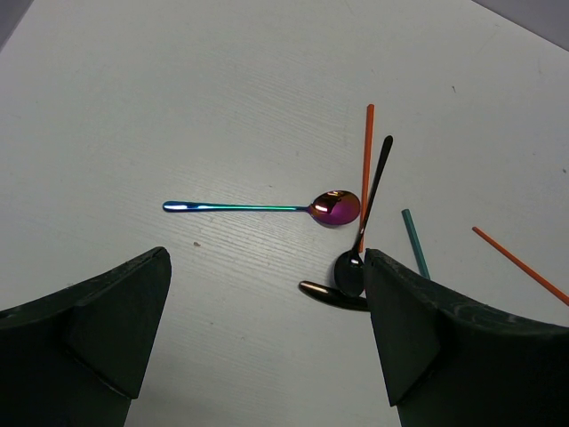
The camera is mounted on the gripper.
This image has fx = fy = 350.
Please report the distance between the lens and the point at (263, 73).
The depth is 41.7 cm.
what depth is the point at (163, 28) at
39.8 cm, roughly.
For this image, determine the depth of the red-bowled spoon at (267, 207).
Somewhere near 38.1 cm.
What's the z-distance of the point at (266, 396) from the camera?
It's about 34.1 cm away.
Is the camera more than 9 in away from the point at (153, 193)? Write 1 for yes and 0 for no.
1
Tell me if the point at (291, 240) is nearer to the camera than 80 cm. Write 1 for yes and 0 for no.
1
